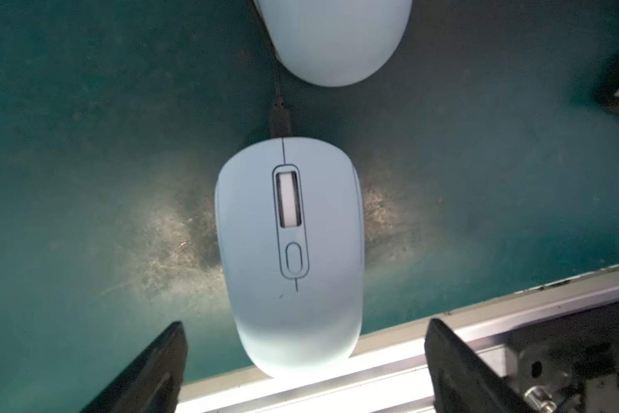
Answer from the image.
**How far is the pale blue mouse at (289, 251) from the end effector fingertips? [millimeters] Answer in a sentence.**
Measured from the fingertips, the pale blue mouse at (289, 251) is 30 mm away.

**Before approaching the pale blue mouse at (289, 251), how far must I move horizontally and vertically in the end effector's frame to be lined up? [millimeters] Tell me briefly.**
It's 9 mm left and 23 mm up.

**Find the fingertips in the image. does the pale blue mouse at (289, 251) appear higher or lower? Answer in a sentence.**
The pale blue mouse at (289, 251) is higher in the image.

